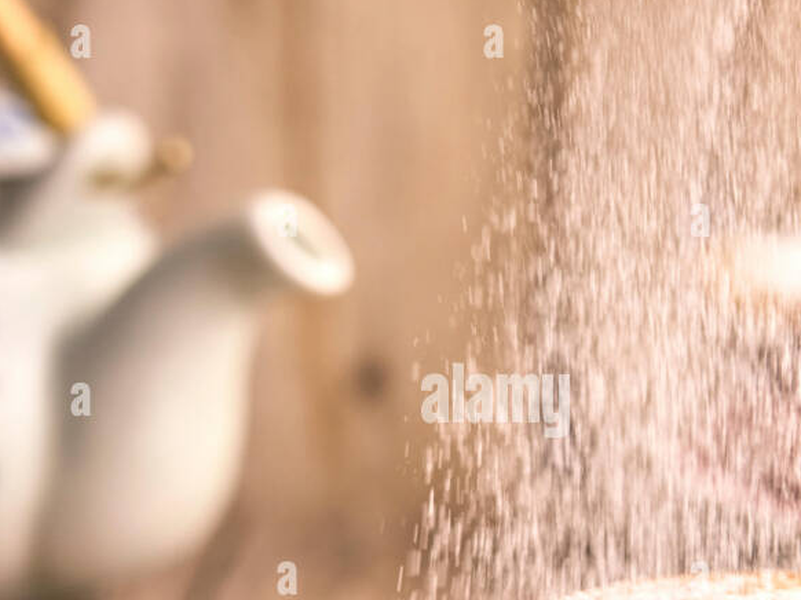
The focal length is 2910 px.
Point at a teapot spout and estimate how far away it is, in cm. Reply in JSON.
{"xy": [171, 392], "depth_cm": 59.5}
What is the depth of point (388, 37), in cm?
70.4
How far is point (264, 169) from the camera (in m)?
0.712
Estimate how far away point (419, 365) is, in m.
0.722
